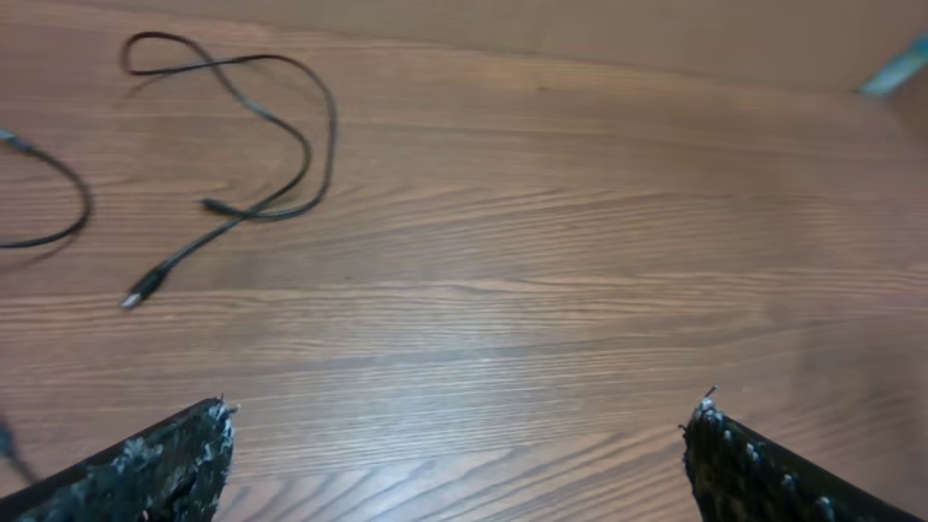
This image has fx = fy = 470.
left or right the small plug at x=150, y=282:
left
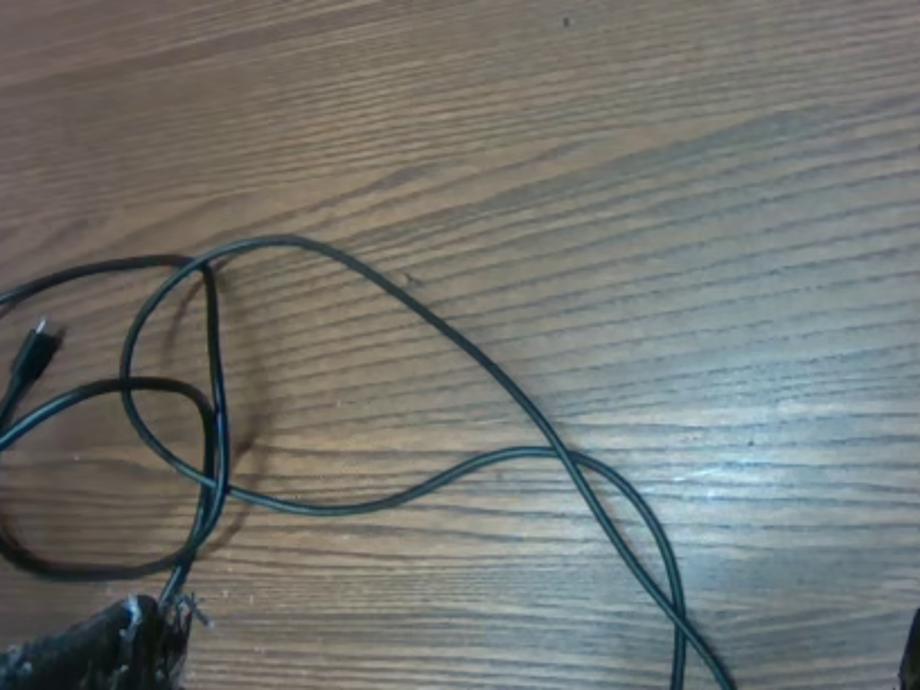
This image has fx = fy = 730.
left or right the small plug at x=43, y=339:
left
